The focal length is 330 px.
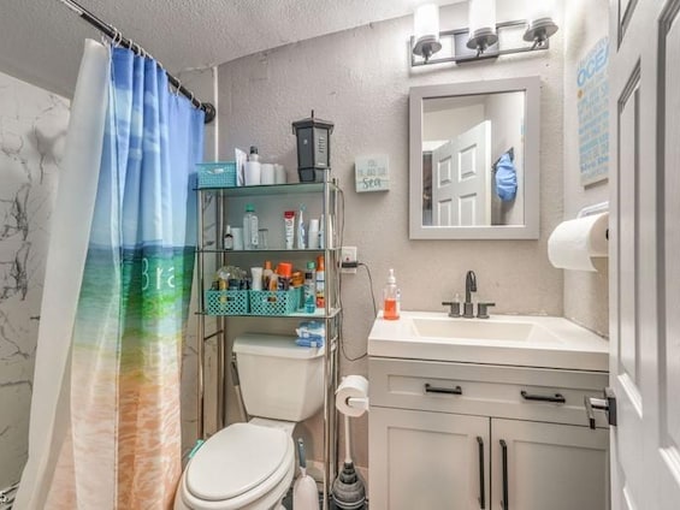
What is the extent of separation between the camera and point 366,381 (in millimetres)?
1427

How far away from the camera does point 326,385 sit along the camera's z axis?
145 cm

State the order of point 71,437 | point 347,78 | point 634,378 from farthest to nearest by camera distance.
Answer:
point 347,78 > point 71,437 > point 634,378

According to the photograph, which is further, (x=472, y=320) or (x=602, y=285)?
(x=472, y=320)

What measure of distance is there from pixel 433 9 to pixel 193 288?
1682mm

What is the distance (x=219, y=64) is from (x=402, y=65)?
959 mm

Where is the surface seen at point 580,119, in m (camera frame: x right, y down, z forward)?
(0.89, -0.50, 1.28)

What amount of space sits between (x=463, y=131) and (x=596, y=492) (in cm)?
138

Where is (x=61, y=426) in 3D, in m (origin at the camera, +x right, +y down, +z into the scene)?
(-0.91, 0.56, 1.05)

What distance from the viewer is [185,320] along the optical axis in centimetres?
155

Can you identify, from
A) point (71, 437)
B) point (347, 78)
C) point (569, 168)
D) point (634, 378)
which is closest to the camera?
point (634, 378)

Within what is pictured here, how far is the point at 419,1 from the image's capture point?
148cm

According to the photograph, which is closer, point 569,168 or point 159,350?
point 159,350

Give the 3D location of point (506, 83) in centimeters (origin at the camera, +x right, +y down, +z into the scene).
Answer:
(72, -75, 148)

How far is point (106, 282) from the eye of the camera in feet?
3.47

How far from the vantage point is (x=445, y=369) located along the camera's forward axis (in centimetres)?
109

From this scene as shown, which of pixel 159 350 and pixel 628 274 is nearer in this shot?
pixel 628 274

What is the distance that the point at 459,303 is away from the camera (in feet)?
4.88

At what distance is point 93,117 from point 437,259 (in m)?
1.44

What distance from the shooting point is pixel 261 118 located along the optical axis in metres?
1.72

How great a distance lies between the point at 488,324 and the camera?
1427mm

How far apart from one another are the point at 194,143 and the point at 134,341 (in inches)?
37.1

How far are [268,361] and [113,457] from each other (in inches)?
24.9
